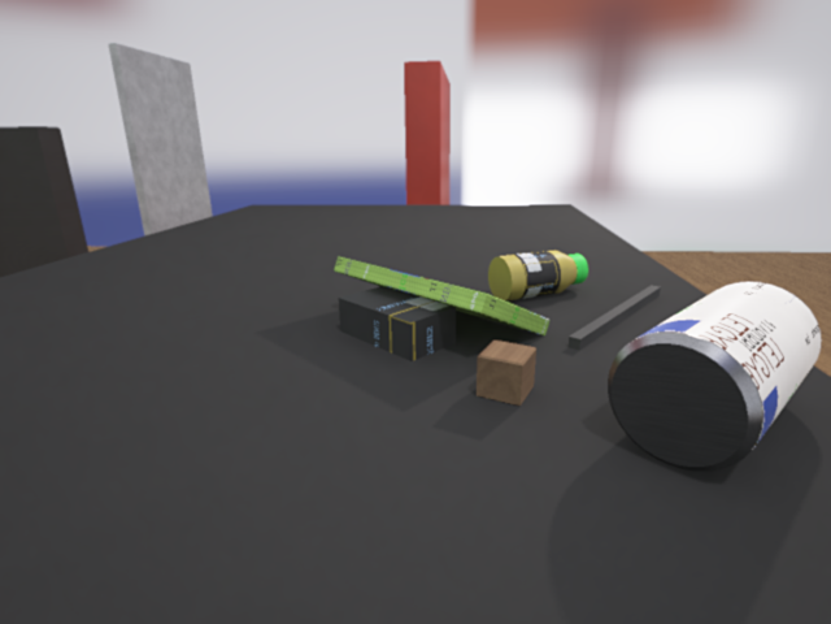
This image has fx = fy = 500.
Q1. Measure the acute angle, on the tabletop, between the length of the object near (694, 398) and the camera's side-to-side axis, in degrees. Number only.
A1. 43

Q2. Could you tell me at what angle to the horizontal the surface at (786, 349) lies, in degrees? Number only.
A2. 55

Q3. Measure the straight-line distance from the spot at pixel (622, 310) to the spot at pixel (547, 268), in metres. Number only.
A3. 0.08

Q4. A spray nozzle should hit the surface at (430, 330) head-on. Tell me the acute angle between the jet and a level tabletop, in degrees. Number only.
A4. 0

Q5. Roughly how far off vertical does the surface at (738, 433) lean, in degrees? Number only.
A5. 0

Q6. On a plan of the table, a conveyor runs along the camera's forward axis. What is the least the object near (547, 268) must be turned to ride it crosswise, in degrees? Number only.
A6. 22

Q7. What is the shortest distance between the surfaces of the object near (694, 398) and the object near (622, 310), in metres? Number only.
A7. 0.07

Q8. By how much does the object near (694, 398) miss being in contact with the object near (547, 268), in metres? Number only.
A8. 0.16

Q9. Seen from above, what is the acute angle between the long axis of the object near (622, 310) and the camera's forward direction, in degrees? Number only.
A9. 43

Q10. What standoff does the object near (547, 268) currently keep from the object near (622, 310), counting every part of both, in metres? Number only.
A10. 0.05

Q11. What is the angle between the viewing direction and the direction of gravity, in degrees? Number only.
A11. 71

